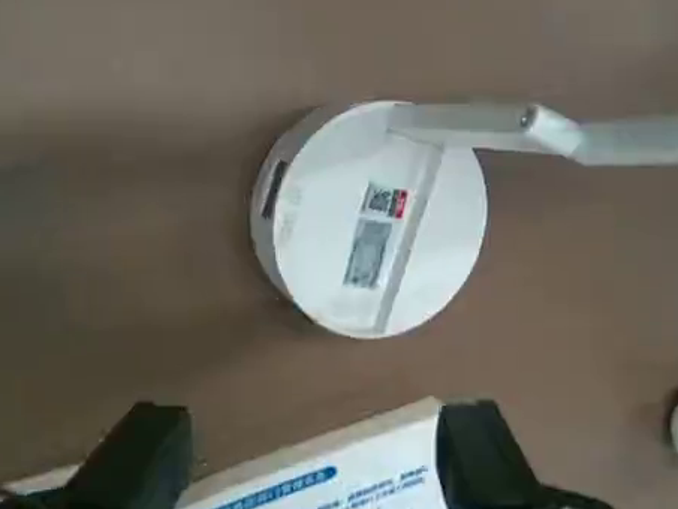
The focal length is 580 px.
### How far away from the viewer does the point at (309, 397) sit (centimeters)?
Roughly 32.7 centimeters.

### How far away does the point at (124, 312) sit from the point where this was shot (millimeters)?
Roughly 274 millimeters.

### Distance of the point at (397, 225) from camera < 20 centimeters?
No.

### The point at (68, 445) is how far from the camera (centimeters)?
Roughly 27.9 centimeters.

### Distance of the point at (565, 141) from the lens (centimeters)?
Roughly 18.7 centimeters.

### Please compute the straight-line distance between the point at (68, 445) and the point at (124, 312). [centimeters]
Roughly 6.9 centimeters.

